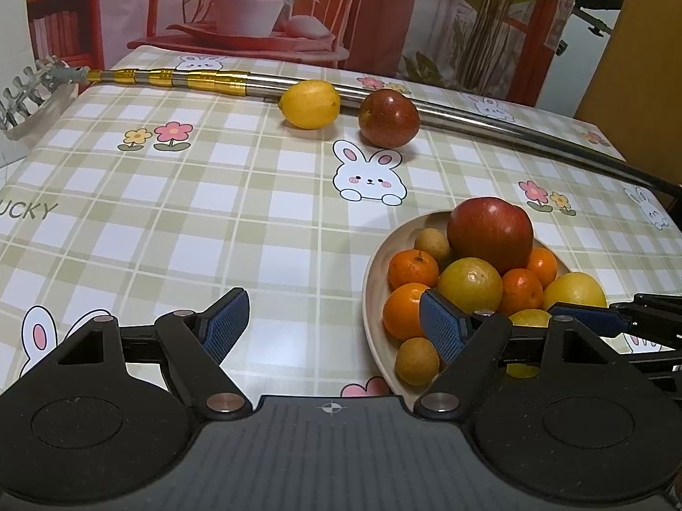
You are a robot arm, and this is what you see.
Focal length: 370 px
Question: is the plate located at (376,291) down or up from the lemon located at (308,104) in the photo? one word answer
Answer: Down.

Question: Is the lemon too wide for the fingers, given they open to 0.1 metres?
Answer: No.

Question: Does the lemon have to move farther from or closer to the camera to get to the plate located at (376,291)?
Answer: Closer.

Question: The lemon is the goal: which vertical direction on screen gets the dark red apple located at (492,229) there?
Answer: Up.

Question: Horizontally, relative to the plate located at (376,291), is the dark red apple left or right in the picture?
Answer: Right.

